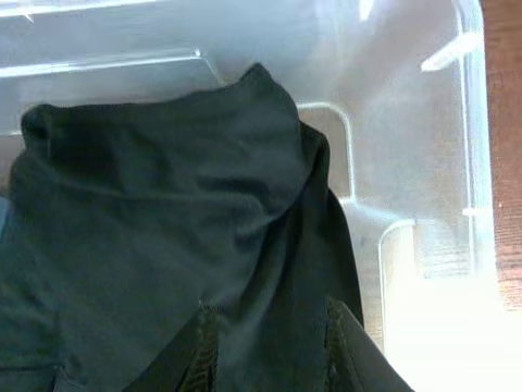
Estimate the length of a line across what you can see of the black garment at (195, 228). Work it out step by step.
Real span ≈ 20.3 cm
Edge pixels: (5, 228), (346, 228)
Span in the image = 346 - 5 = 341 px
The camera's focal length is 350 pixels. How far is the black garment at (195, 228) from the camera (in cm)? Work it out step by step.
Distance from the camera = focal length × real span / span in the image = 350 × 20.3 / 341 = 20.8 cm
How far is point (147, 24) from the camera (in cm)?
14.6
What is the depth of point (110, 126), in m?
0.193
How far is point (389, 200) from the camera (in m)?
0.250
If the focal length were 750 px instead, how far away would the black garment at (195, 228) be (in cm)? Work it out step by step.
Distance from the camera = focal length × real span / span in the image = 750 × 20.3 / 341 = 44.6 cm
